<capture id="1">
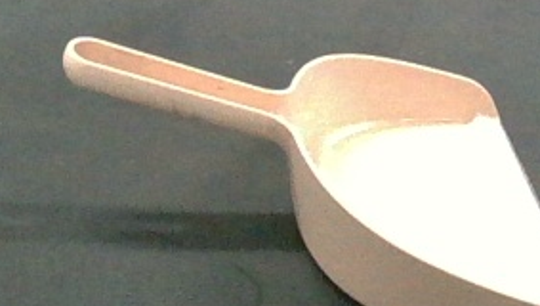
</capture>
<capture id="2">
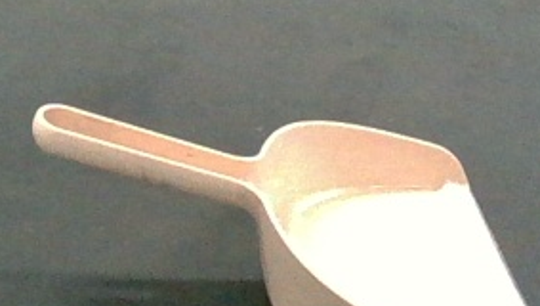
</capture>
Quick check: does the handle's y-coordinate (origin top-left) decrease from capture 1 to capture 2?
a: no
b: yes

a: no

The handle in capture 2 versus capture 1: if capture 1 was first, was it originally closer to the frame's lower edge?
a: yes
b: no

b: no

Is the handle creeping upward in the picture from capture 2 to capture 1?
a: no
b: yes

b: yes

